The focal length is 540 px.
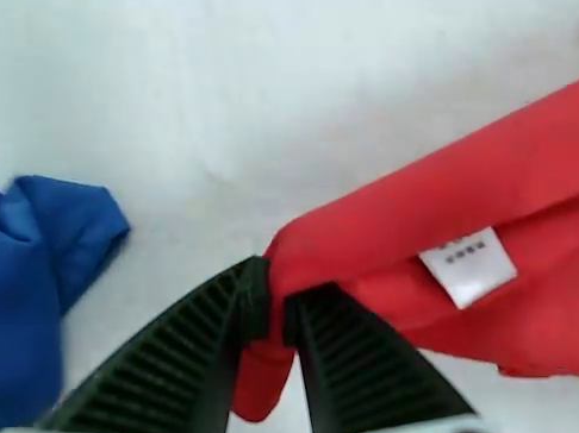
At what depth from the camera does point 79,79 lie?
0.198 m

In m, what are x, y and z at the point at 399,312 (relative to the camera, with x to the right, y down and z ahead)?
(0.027, 0.024, 0.134)

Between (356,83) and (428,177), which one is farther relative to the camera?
(356,83)

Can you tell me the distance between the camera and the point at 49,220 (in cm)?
19.2

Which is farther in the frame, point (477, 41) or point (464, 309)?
point (477, 41)

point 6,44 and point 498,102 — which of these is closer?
point 498,102

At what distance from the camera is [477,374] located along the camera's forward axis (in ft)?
0.547

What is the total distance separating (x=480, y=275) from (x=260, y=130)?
8.8 centimetres

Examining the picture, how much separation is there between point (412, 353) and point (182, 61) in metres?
0.134

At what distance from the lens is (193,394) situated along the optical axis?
0.090 m

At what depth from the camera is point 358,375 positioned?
94 millimetres

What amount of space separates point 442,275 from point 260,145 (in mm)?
80

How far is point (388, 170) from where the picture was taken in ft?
0.563

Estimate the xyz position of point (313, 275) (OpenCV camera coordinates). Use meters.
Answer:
(0.006, 0.014, 0.125)

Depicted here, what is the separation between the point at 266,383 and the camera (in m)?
0.141

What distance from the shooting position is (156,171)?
19.1 centimetres

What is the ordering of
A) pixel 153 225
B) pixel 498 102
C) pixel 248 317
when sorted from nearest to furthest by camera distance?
pixel 248 317 → pixel 498 102 → pixel 153 225

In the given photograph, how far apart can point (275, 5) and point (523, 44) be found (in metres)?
0.080

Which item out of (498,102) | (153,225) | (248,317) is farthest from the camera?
(153,225)

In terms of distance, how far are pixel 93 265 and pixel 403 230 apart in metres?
0.118

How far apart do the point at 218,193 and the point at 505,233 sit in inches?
3.76

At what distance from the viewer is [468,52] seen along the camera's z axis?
0.538 ft

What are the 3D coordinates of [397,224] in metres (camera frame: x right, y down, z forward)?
(0.025, 0.002, 0.123)
